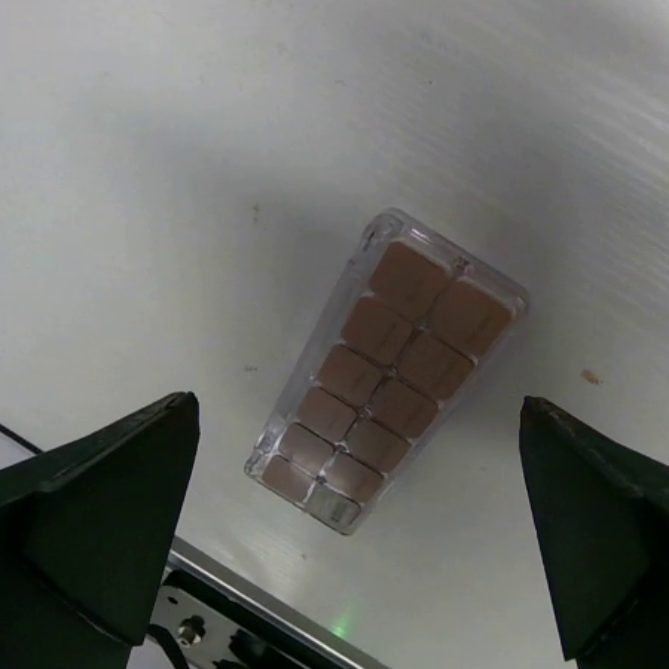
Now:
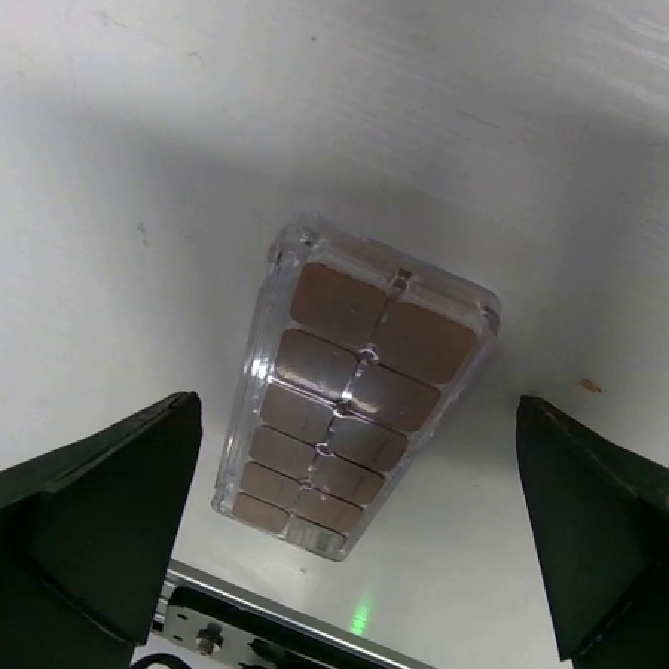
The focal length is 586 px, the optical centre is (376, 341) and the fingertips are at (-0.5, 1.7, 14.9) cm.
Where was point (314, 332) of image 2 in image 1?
[383, 302]
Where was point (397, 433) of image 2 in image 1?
[431, 401]
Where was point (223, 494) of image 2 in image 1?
[259, 456]
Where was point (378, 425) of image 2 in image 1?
[416, 392]
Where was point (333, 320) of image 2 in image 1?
[401, 293]
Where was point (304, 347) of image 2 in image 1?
[371, 315]
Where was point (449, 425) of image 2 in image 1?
[472, 402]
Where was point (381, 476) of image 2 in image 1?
[407, 443]
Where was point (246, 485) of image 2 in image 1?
[283, 447]
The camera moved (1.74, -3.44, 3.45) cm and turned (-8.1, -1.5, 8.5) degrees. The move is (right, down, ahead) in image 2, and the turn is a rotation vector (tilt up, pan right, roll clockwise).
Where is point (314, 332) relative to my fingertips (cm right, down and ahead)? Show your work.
Same point in image 1: (383, 302)
Lens distortion: small
With the camera's turn undone = (383, 302) rotated by (8.1, 1.5, -8.5) degrees = (386, 216)
Shift in y = 216 - 332 = -116 px
Pixels from centre = 216 - 341 = -125 px
Depth = (focal length · move down - pixels from centre · move ahead) / shift = (586 · (-3.44) - (-125) · 3.45) / (-116) = (-2015.84 - (-431.25)) / (-116) = -1584.59 / (-116) = 13.7 cm
Right of the camera = (x - centre x) · depth / focal length = (314 - 376) · 13.7 / 586 = -1.4 cm
Down from the camera = (y - centre y) · depth / focal length = (332 - 341) · 13.7 / 586 = -0.2 cm
Offset = (right, down, depth) - fingertips = (-1.4, -0.2, 13.7) - (-0.5, 1.7, 14.9) = (-0.9, -1.9, -1.2) cm
Between the fingers? no
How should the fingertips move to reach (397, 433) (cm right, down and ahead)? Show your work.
Same point in image 1: (431, 401)
Lens distortion: small
With the camera's turn undone = (431, 401) rotated by (8.1, 1.5, -8.5) degrees = (448, 308)
Shift in y = 308 - 433 = -125 px
Pixels from centre = 308 - 341 = -33 px
Depth = (focal length · move down - pixels from centre · move ahead) / shift = (586 · (-3.44) - (-33) · 3.45) / (-125) = (-2015.84 - (-113.85)) / (-125) = -1901.99 / (-125) = 15.2 cm
Right of the camera = (x - centre x) · depth / focal length = (397 - 376) · 15.2 / 586 = 0.5 cm
Down from the camera = (y - centre y) · depth / focal length = (433 - 341) · 15.2 / 586 = 2.4 cm
Offset = (right, down, depth) - fingertips = (0.5, 2.4, 15.2) - (-0.5, 1.7, 14.9) = (1.0, 0.7, 0.3) cm
Between the fingers? yes
